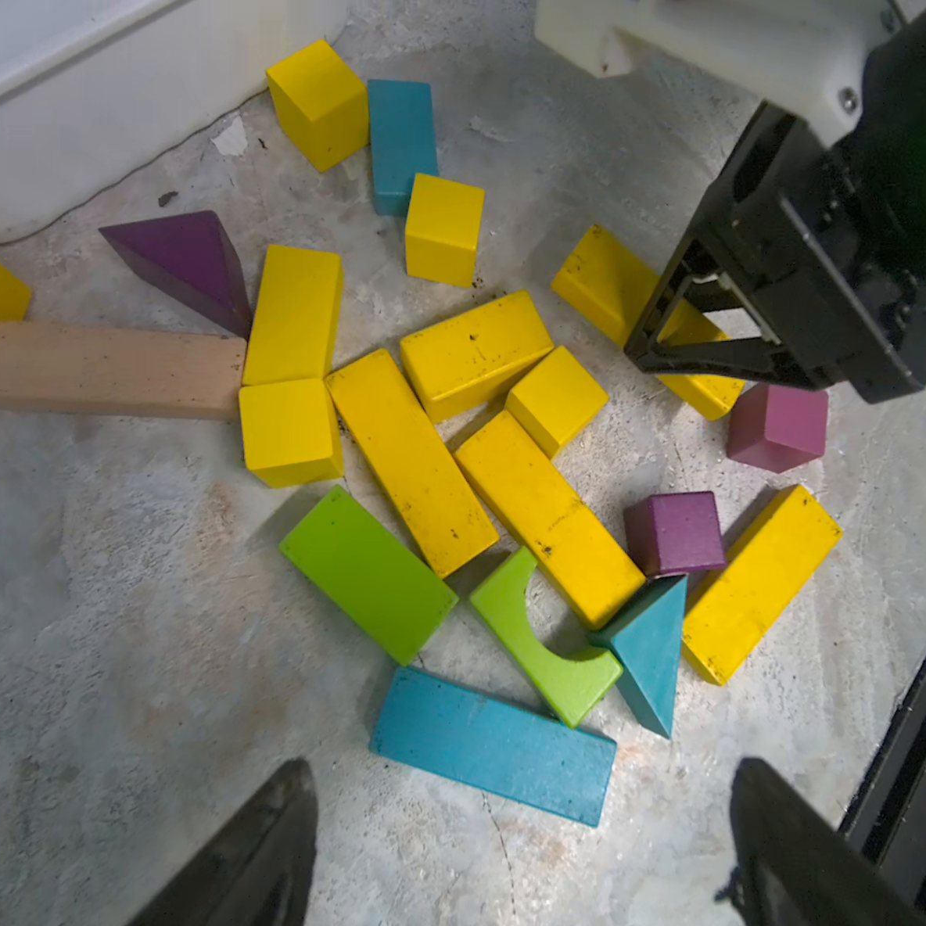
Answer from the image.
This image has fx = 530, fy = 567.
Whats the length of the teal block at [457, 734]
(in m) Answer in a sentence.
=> The overall length of the teal block at [457, 734] works out to 0.089 m.
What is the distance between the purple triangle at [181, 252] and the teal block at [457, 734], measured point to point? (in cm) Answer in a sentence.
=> As the crow flies, the purple triangle at [181, 252] to the teal block at [457, 734] is 19.9 cm.
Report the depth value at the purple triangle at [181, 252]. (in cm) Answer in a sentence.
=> The estimated depth of the purple triangle at [181, 252] from the camera is 20.0 cm.
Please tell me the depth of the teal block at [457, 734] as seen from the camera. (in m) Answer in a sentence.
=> Seen from the camera, the teal block at [457, 734] lies at a depth of 0.195 m.
